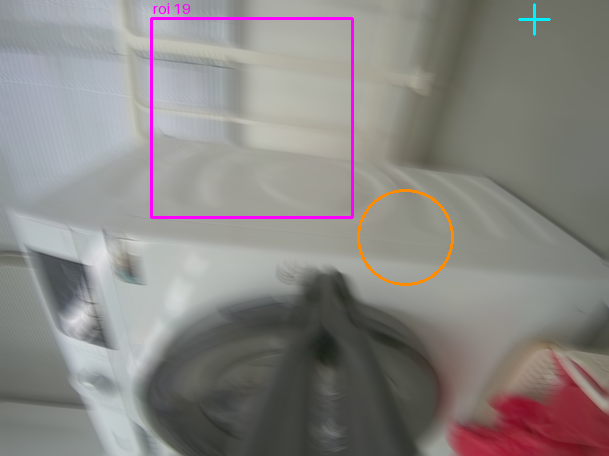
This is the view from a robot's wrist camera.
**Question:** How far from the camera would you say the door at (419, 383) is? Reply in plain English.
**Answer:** In this image, the depth of the door at (419, 383) is roughly 17.3in.

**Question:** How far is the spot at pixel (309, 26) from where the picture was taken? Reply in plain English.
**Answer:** The camera is separated from the spot at pixel (309, 26) by 42.5in.

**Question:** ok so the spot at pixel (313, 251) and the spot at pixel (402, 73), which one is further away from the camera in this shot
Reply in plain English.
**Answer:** Out of the spot at pixel (313, 251) and the spot at pixel (402, 73), the one further from the camera is the spot at pixel (402, 73).

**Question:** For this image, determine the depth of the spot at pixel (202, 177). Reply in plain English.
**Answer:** The image puts the spot at pixel (202, 177) at a depth of 20.9in.

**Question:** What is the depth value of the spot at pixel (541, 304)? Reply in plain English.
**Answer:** The image puts the spot at pixel (541, 304) at a depth of 16.4in.

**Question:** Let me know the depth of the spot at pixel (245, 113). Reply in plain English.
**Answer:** The spot at pixel (245, 113) has a depth from the camera of 47.4in.

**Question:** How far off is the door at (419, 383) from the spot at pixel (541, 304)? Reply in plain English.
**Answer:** Measured point to point, the spot at pixel (541, 304) and the door at (419, 383) are 7.9in apart.

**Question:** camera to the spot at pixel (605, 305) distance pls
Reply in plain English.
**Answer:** The spot at pixel (605, 305) lies at roughly 16.3in from the camera.

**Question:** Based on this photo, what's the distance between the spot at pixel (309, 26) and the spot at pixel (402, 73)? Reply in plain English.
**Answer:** The distance from the spot at pixel (309, 26) to the spot at pixel (402, 73) is 14.1in.

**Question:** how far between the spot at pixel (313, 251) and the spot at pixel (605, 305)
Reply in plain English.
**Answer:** The spot at pixel (313, 251) and the spot at pixel (605, 305) are 16.5in apart.

